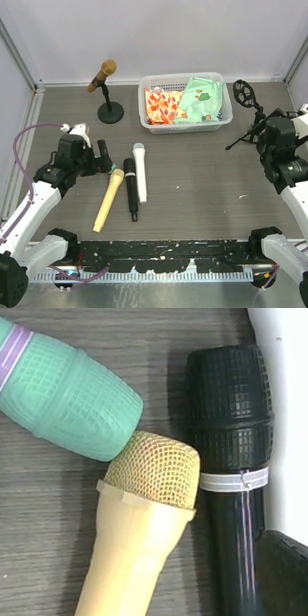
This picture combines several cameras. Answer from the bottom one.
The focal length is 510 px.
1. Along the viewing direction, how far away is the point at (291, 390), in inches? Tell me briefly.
The point at (291, 390) has a depth from the camera of 10.6 in.
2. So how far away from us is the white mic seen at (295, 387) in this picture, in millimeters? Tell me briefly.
In this image, the depth of the white mic seen at (295, 387) is roughly 269 mm.
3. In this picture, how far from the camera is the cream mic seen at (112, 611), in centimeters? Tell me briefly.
The estimated depth of the cream mic seen at (112, 611) from the camera is 24.3 cm.
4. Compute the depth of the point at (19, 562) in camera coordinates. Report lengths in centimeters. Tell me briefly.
The distance between the lens and the point at (19, 562) is 26.0 cm.
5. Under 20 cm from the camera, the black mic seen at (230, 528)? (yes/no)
no
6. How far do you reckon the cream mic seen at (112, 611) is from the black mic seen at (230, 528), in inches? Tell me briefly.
Straight-line distance, the cream mic seen at (112, 611) to the black mic seen at (230, 528): 2.9 in.
